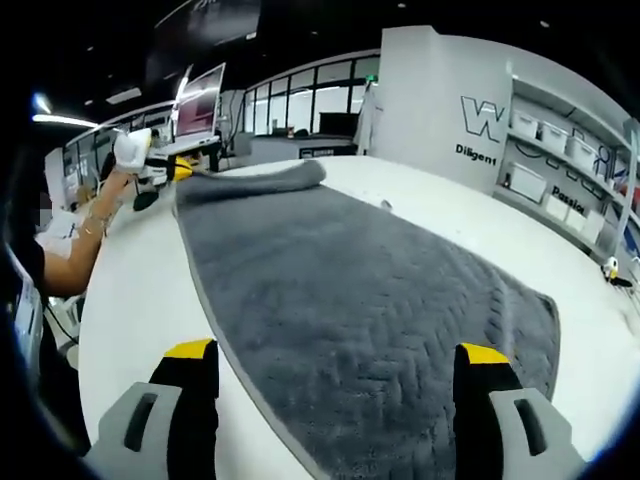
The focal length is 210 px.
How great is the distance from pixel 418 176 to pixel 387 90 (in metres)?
2.27

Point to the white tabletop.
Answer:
[130,290]

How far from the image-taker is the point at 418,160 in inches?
91.97

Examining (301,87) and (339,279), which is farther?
(301,87)

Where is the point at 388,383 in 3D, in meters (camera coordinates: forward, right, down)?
(0.122, 0.039, 0.093)

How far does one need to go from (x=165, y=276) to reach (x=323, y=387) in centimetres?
21.5

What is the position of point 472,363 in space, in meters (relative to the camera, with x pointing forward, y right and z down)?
(0.072, 0.065, 0.053)

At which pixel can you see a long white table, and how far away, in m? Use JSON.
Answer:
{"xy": [462, 222], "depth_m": 0.397}

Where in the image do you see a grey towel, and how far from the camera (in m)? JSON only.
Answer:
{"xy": [370, 300], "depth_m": 0.192}

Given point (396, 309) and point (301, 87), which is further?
point (301, 87)

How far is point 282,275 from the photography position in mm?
214

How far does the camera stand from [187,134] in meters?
0.54

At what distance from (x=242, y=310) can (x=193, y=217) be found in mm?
253

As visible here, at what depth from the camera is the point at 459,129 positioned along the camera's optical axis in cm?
186.1

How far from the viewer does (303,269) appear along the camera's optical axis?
22.4cm

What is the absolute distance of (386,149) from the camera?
8.240 ft

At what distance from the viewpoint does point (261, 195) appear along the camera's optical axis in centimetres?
41.5

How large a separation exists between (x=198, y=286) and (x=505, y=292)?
365mm

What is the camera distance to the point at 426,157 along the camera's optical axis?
7.415 ft

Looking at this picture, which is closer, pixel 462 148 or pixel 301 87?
pixel 462 148
